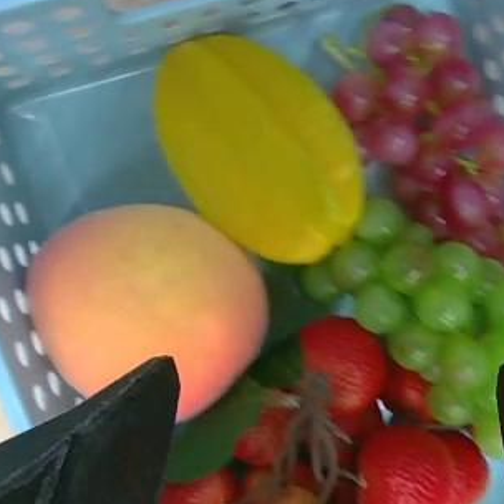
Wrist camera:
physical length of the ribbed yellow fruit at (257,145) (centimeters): 9.4
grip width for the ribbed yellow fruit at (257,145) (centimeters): 6.2
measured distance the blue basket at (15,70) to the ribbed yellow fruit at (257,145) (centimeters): 8.5
